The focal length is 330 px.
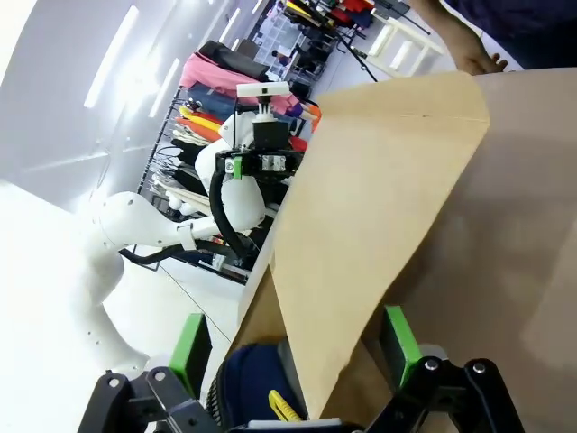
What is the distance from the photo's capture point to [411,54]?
2199 mm

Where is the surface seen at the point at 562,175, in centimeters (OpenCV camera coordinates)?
(16.4, -2.9, 14.5)

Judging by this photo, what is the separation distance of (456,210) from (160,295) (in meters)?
1.845

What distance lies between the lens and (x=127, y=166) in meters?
4.791

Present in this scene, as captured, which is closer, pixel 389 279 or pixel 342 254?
pixel 389 279

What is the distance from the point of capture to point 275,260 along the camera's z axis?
34.0 centimetres

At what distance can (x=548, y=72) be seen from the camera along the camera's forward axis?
166 mm

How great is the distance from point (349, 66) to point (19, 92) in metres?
4.118

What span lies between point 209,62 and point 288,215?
1712mm

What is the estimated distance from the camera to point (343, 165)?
9.83 inches

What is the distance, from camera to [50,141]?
91.16 inches

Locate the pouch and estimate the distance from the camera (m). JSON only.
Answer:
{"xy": [249, 378], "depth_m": 0.329}

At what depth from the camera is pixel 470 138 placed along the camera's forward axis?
5.11 inches

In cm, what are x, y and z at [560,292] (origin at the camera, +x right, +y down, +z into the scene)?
(14.3, 3.6, 12.7)

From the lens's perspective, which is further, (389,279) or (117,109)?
(117,109)

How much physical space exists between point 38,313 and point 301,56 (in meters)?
6.066

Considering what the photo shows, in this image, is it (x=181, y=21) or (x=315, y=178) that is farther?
(x=181, y=21)

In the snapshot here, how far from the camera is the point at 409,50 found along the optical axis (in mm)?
2191
